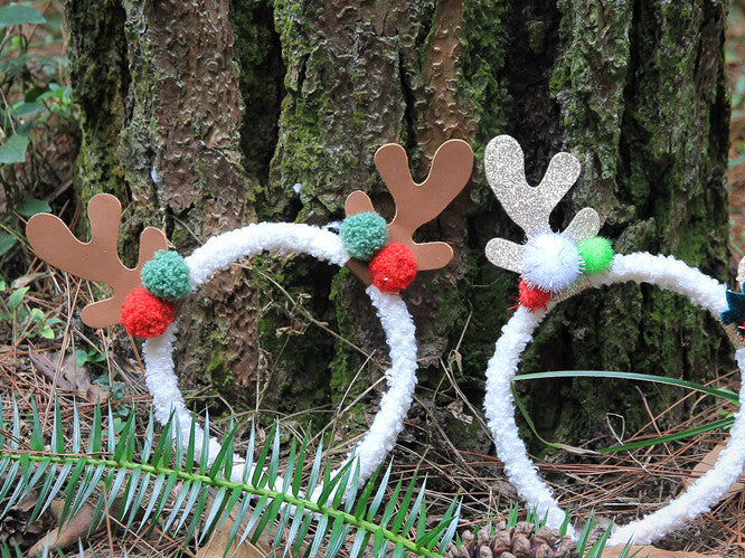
Measure how far the brown felt antler near x=94, y=254 and the red pom pom near x=145, y=314 are from each other. -> That's roughly 4.5 cm.
I'm wondering how far point x=578, y=107 is from the white pom pom near x=550, y=262. -> The distance is about 9.1 cm.
Given 30 cm, is point x=578, y=107 nearer the camera than that? -> no
Can you tell how far the brown felt antler near x=94, y=254 is from the camera? -> Close to 69.2 cm.
